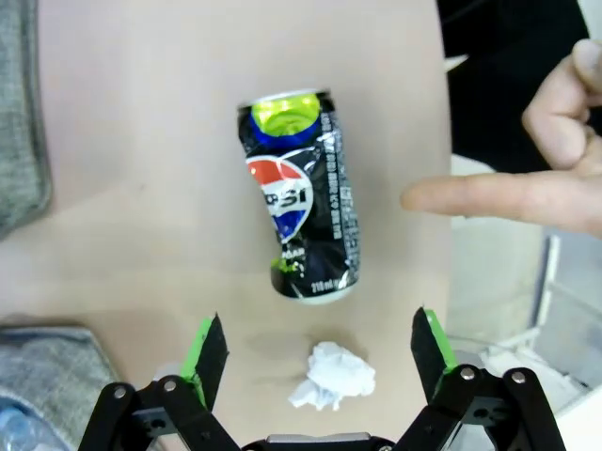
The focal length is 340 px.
(1) From the camera's point of view, is point (253,144) or point (95,339) farther away?
Solution: point (95,339)
(2) Say the depth of point (106,220). (Unit: m)
Solution: 0.199
(3) How far is point (106,220) from point (166,129) in m?
Solution: 0.070
